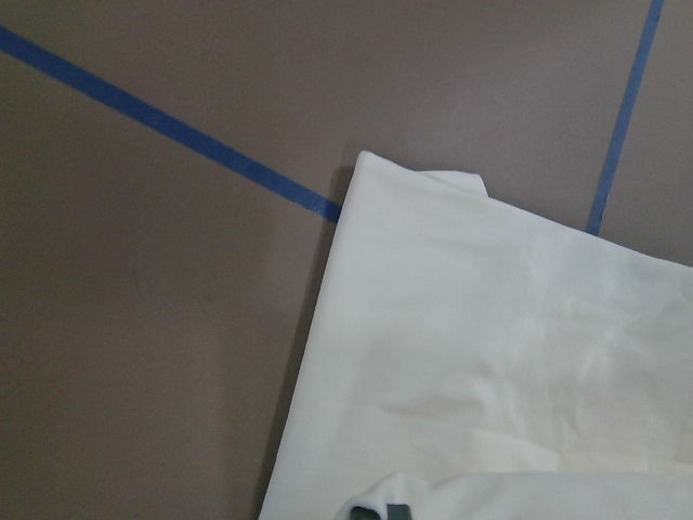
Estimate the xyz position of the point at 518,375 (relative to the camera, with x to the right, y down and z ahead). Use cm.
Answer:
(9.7, 6.3, 28.5)

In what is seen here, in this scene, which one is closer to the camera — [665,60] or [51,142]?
[51,142]

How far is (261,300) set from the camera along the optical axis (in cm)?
25.0

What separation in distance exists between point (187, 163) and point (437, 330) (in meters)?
0.156

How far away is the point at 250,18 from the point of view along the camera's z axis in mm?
266

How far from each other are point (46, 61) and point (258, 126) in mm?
100

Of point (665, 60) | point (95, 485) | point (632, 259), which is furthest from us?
point (665, 60)

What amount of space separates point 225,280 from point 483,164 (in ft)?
0.541

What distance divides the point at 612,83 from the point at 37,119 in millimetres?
344

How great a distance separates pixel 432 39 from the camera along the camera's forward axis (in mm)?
299

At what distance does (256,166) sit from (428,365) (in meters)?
0.138

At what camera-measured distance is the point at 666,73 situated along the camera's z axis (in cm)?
35.8

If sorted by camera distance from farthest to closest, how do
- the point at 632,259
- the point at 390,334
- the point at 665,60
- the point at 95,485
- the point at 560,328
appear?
1. the point at 665,60
2. the point at 632,259
3. the point at 560,328
4. the point at 390,334
5. the point at 95,485

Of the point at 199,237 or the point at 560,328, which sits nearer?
the point at 199,237

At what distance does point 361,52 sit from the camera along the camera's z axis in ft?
0.930

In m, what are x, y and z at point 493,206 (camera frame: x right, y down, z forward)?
(0.084, -0.033, 0.291)

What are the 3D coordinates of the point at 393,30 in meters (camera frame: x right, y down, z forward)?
(0.027, -0.134, 0.292)

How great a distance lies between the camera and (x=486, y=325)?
0.282 m

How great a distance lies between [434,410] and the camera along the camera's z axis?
0.878 feet

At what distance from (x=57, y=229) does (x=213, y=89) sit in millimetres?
100

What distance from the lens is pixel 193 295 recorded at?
0.241 meters

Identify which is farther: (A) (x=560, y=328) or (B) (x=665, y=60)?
(B) (x=665, y=60)

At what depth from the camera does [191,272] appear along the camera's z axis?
24.1 cm
